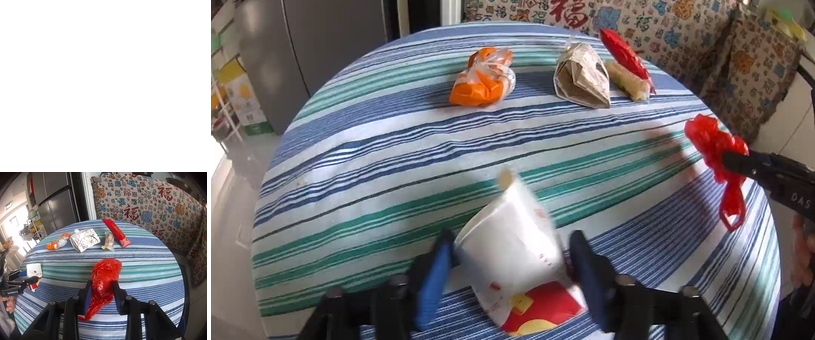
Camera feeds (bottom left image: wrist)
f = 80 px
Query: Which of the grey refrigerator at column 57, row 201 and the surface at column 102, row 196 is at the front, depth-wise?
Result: surface at column 102, row 196
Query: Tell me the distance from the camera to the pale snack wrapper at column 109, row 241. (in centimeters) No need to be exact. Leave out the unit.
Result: 23
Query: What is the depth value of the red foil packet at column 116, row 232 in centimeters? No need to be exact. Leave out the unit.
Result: 25
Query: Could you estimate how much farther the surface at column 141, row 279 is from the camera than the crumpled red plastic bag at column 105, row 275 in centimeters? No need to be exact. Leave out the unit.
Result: 5
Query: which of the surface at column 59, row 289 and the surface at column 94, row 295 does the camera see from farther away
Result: surface at column 59, row 289
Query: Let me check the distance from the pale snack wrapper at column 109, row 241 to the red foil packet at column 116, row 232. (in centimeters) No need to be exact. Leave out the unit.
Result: 5
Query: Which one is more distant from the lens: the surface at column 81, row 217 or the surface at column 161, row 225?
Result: surface at column 81, row 217
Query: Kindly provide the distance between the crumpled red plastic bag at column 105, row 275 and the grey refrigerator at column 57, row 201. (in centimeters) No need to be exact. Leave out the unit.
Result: 95
